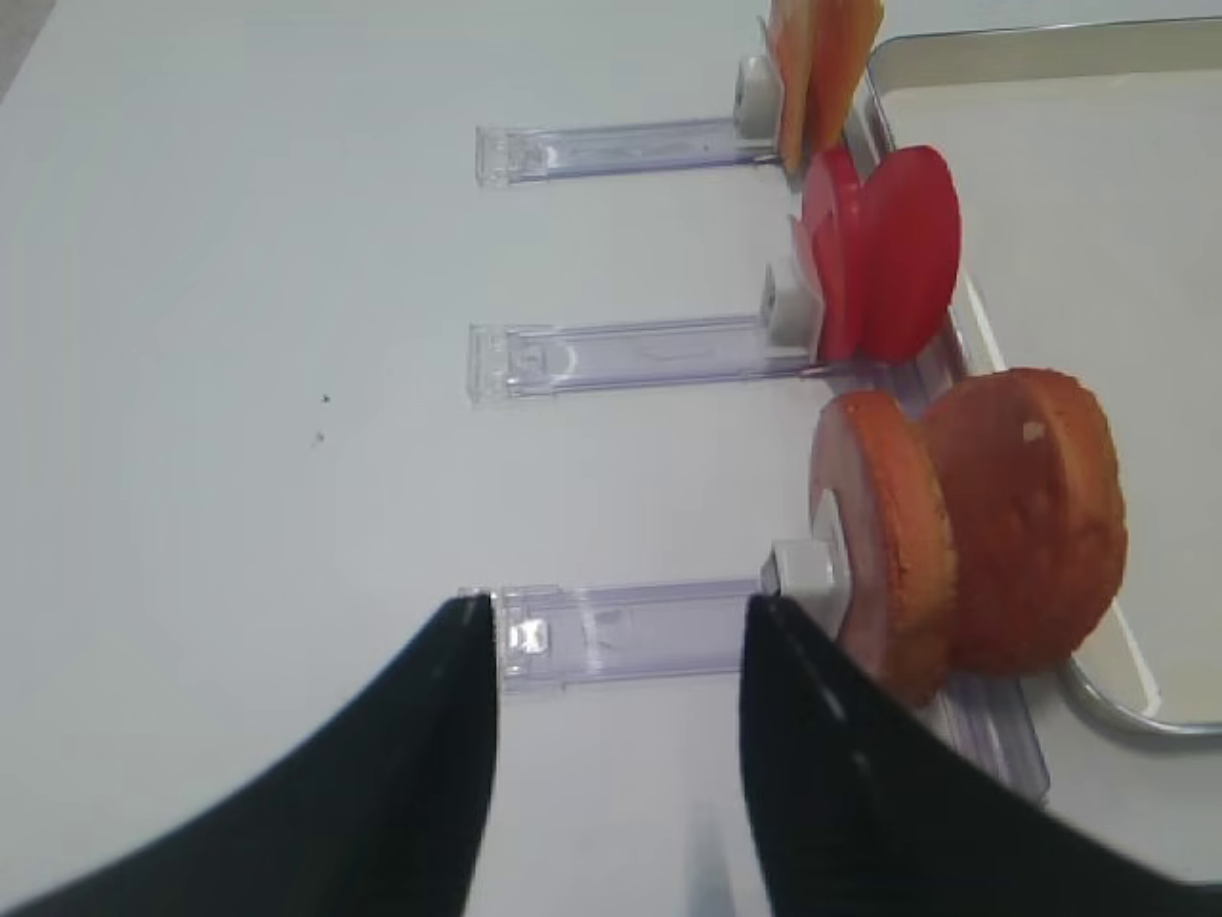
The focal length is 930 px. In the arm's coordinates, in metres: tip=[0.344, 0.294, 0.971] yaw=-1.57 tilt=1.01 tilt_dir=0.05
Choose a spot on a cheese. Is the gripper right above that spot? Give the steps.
Cheese: at (825, 58)
Going straight down, the gripper lands at: (667, 902)
Offset right in the picture ~ 0.087 m
Offset up in the picture ~ 0.323 m
Picture right, in the arm's axes = (cos(yaw), sin(yaw)) = (cos(-1.57), sin(-1.57)) = (0.001, -1.000)
Picture up, in the arm's axes = (-sin(yaw), cos(yaw)) = (1.000, 0.001)
Move = offset right * picture right + offset up * picture up = 0.087 * (0.001, -1.000) + 0.323 * (1.000, 0.001) = (0.323, -0.087) m
Goal = tip + move = (0.344, 0.294) + (0.323, -0.087) = (0.667, 0.207) m
Length of the move = sqrt(0.323**2 + (-0.087)**2) = 0.335 m
Lined up (within 0.02 m)? 0.335 >= 0.02, so no
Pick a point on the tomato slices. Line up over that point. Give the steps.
Tomato slices: at (890, 249)
Going straight down, the gripper lands at: (667, 902)
Offset right in the picture ~ 0.091 m
Offset up in the picture ~ 0.198 m
Picture right, in the arm's axes = (cos(yaw), sin(yaw)) = (cos(-1.57), sin(-1.57)) = (0.001, -1.000)
Picture up, in the arm's axes = (-sin(yaw), cos(yaw)) = (1.000, 0.001)
Move = offset right * picture right + offset up * picture up = 0.091 * (0.001, -1.000) + 0.198 * (1.000, 0.001) = (0.198, -0.091) m
Goal = tip + move = (0.344, 0.294) + (0.198, -0.091) = (0.542, 0.203) m
Length of the move = sqrt(0.198**2 + (-0.091)**2) = 0.218 m
Lined up before moving (within 0.02 m)? 0.218 >= 0.02, so no
